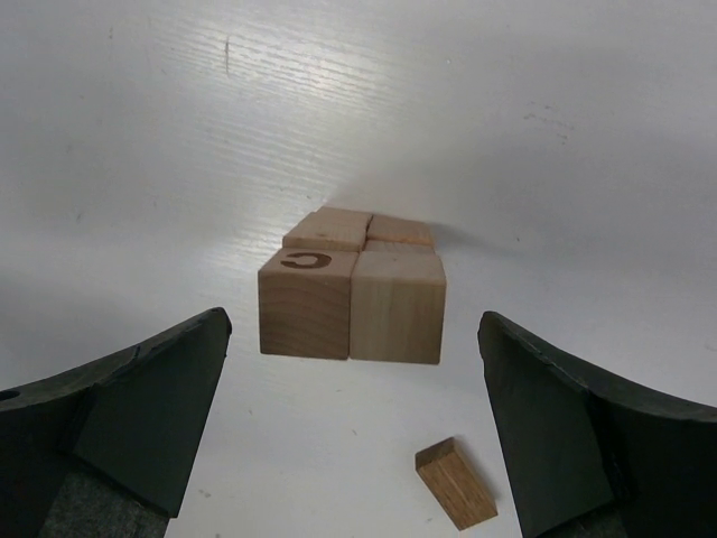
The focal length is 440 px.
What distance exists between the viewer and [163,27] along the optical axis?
231 millimetres

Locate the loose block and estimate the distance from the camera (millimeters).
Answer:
[455, 483], 284 millimeters

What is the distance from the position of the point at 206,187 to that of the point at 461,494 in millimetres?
251

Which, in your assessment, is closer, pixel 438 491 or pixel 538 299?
pixel 538 299

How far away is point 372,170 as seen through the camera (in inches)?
9.59

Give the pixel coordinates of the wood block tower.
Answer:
(350,290)

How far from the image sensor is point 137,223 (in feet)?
0.867

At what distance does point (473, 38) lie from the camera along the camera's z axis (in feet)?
0.723

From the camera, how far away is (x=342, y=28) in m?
0.224

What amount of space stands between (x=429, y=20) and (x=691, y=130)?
146 mm

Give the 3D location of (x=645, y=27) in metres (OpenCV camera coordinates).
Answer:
(0.136, -0.117, 0.213)

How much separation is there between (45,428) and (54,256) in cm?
25.7

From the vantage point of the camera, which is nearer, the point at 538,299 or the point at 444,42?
the point at 444,42

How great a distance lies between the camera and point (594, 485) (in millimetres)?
73

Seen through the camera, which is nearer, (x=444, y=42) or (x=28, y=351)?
(x=444, y=42)

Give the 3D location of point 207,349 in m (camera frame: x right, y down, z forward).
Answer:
(-0.049, 0.025, 0.133)

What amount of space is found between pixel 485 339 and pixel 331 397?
0.172 metres

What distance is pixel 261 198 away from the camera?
9.98 inches

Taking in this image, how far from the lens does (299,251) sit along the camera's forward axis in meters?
0.160
